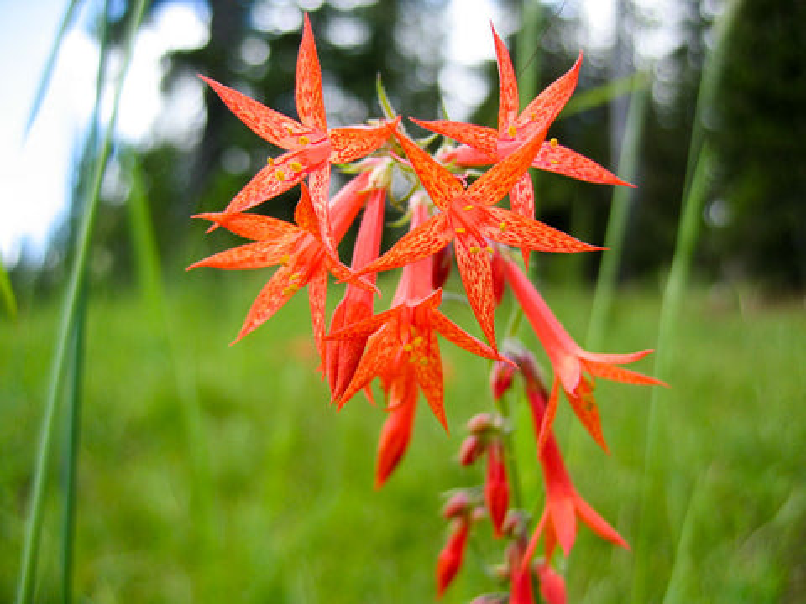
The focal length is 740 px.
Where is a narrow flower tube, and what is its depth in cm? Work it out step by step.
Location: (355, 299)
Endpoints: (333, 400), (380, 188)
Size in pixels = sqrt((380 - 333)^2 + (400 - 188)^2) = 217 px
Physical size ≈ 2.9 cm
Distance from the camera = focal length * physical size / size in pixels = 740 * 2.9 / 217 = 9.9 cm
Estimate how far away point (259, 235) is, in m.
0.10
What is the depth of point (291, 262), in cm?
10.4
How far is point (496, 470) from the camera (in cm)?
11.0
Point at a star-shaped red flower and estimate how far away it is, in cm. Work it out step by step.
Location: (474, 223)
Endpoints: (360, 270), (598, 249)
Size in pixels = sqrt((598 - 360)^2 + (270 - 249)^2) = 239 px
Physical size ≈ 2.9 cm
Distance from the camera = focal length * physical size / size in pixels = 740 * 2.9 / 239 = 9.0 cm
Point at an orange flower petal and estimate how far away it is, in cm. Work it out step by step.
Location: (309, 83)
Endpoints: (304, 15), (313, 128)
Size in pixels = sqrt((313 - 304)^2 + (128 - 15)^2) = 113 px
Physical size ≈ 1.5 cm
Distance from the camera = focal length * physical size / size in pixels = 740 * 1.5 / 113 = 9.8 cm
